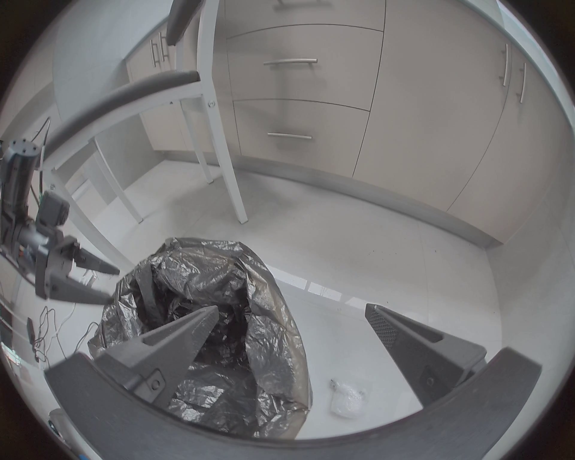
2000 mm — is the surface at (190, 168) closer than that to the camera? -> yes
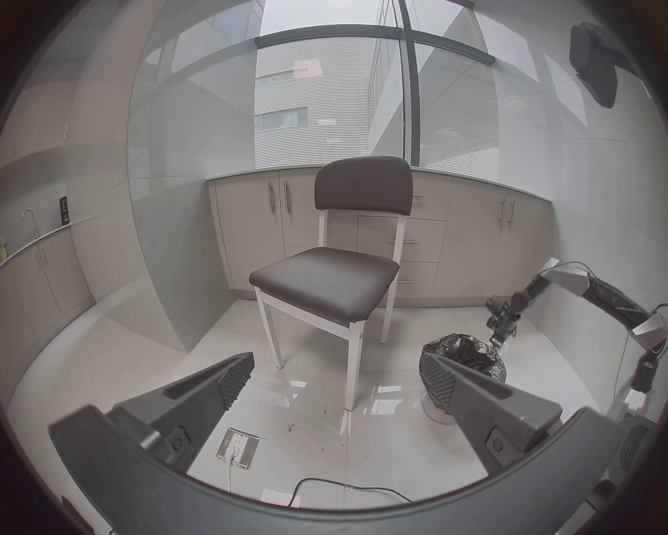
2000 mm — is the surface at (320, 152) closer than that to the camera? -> yes
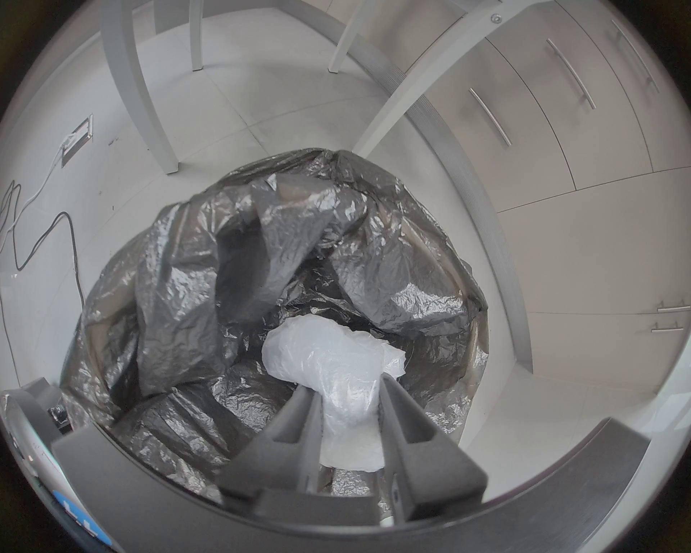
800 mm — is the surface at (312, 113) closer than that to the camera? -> yes
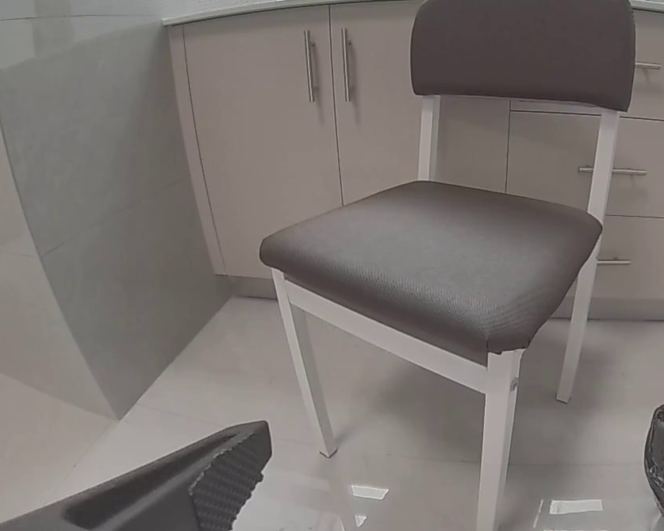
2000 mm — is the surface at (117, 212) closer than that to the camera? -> yes
